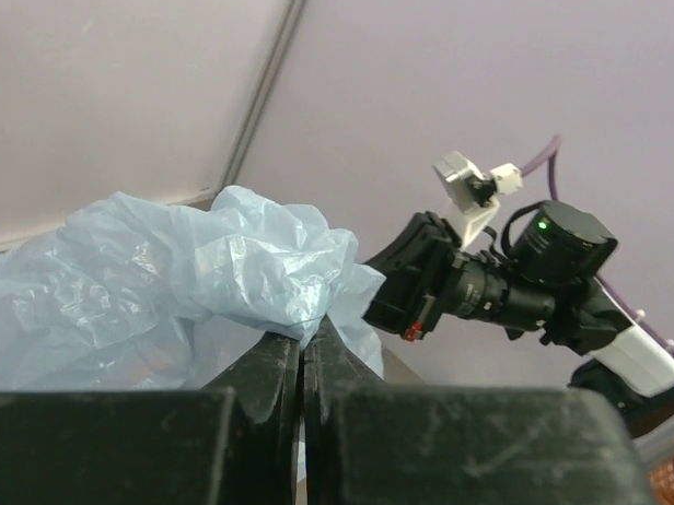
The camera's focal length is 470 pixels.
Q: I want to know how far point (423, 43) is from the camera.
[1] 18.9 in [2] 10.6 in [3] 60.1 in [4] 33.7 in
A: [4] 33.7 in
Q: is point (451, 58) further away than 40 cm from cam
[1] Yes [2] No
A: [1] Yes
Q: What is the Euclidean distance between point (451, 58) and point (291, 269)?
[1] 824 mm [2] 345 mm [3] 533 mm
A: [1] 824 mm
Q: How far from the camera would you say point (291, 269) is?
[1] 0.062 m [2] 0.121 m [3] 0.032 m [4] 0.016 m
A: [2] 0.121 m
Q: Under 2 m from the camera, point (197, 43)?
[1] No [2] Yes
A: [2] Yes
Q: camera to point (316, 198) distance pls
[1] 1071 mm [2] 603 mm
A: [1] 1071 mm
